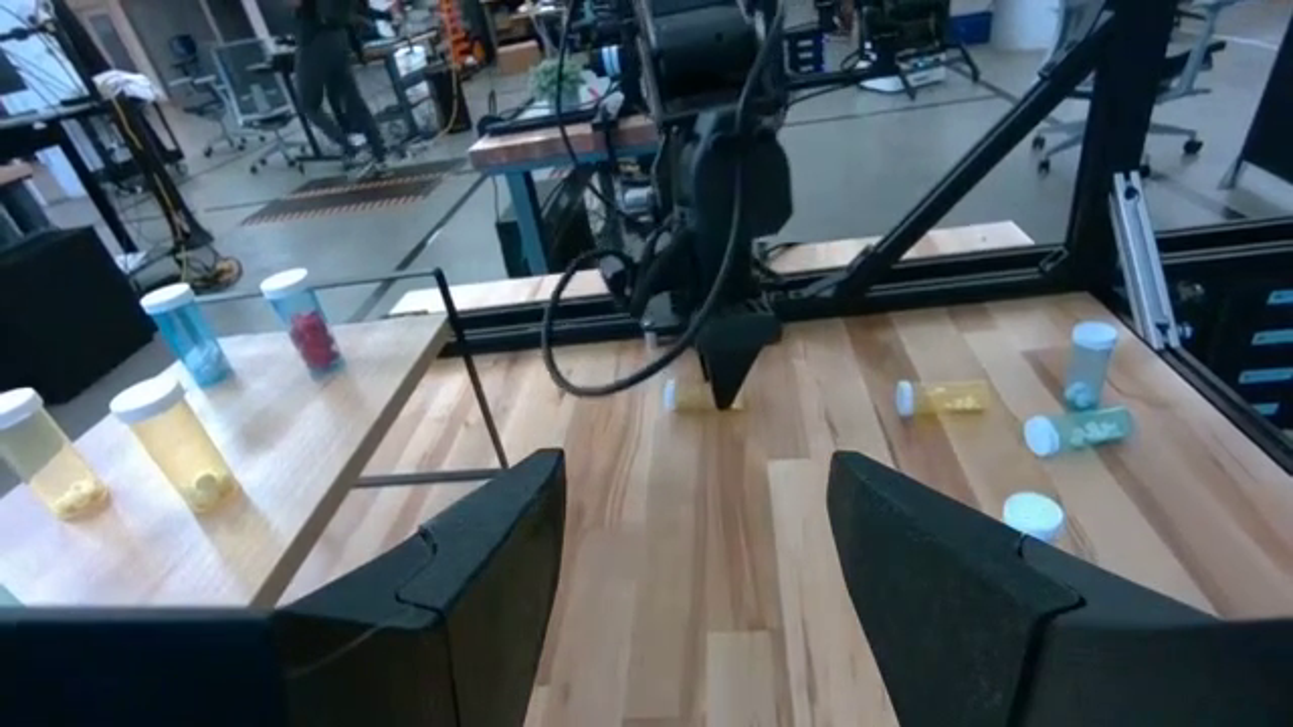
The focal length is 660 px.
Q1. What's the 3D distance the yellow medicine bottle near (x=150, y=406) to the white cap near (x=1031, y=513)?
A1. 16.2in

Q2. How much is the width of the yellow medicine bottle near (x=150, y=406)?
A2. 1.0in

Q3. How long is the yellow medicine bottle near (x=150, y=406) at its longest point?
A3. 2.5in

Q4. Give me the depth of the yellow medicine bottle near (x=150, y=406).
A4. 10.8in

